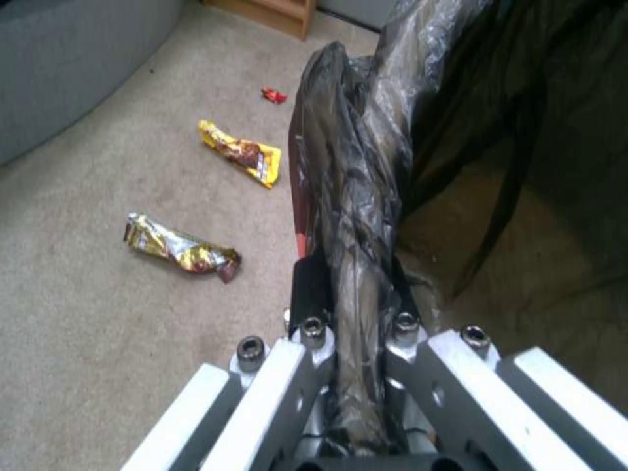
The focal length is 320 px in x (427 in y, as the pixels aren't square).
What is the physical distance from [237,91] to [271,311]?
57.7 cm

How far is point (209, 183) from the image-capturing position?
2.305 ft

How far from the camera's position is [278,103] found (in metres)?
0.964

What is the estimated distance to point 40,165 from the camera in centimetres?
60.9

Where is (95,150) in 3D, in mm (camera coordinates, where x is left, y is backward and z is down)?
(451, -667, -142)

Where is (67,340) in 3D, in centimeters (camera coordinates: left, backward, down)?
(34.7, -45.5, 10.5)

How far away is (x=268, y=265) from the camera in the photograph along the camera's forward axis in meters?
0.622

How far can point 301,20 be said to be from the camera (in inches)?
49.58

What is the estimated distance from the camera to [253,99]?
940 mm

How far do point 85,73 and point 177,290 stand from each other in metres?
0.456

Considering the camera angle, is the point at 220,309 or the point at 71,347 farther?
the point at 220,309

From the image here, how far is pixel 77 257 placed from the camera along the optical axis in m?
0.527

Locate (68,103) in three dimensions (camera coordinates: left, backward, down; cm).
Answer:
(51.6, -67.8, -22.0)

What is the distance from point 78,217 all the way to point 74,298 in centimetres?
13.5

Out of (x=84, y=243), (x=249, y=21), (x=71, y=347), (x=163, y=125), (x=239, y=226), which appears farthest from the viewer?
(x=249, y=21)

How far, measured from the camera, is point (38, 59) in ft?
1.941

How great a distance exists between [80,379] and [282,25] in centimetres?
116.4

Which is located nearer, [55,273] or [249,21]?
[55,273]

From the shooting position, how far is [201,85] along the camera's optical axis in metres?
0.901

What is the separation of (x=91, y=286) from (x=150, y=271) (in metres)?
0.084

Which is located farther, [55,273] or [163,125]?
[163,125]

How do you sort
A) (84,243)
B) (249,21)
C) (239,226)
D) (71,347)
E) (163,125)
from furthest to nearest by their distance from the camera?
(249,21), (163,125), (239,226), (84,243), (71,347)

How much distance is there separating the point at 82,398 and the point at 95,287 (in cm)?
13.7
